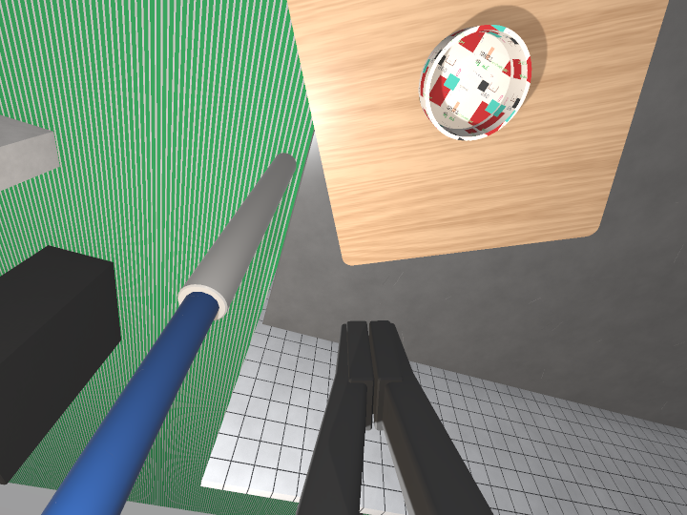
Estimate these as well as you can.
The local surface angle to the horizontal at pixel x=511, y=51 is 88 degrees.
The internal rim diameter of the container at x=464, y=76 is 10.3 centimeters.
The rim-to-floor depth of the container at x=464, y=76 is 4.2 centimeters.
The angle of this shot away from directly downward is 34 degrees.
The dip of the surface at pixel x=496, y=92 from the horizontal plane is 0 degrees.
